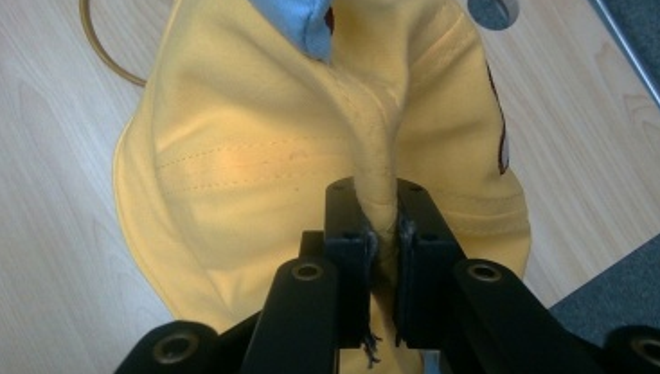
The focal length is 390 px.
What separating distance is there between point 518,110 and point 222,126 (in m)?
0.294

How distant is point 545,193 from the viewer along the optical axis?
1.108ft

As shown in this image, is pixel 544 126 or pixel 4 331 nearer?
pixel 4 331

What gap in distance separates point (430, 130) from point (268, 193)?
0.064 metres

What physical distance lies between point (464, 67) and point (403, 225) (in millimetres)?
79

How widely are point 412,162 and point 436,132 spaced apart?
0.047 feet

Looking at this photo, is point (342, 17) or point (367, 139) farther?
point (342, 17)

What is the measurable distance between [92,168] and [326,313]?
1.022 feet

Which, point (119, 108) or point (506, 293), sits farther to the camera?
point (119, 108)

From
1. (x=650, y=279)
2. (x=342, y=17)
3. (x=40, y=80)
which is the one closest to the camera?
(x=342, y=17)

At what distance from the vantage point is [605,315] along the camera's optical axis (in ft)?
3.238

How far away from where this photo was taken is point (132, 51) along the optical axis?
12.76 inches

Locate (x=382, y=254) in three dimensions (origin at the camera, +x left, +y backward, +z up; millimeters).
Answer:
(-12, -92, -16)

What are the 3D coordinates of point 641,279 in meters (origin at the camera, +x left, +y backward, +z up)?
(-0.816, -1.005, -0.243)

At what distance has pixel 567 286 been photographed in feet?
1.078

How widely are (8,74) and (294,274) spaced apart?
1.190 feet

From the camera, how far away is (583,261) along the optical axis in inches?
13.10

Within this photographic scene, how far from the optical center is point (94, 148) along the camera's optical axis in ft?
1.021

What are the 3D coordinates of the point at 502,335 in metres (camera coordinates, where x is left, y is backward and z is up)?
(-0.025, -0.056, -0.022)

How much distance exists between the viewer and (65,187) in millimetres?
305

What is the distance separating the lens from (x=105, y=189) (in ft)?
1.009

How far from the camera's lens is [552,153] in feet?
1.126

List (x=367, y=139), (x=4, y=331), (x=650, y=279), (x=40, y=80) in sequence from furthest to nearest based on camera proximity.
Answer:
(x=650, y=279)
(x=40, y=80)
(x=4, y=331)
(x=367, y=139)
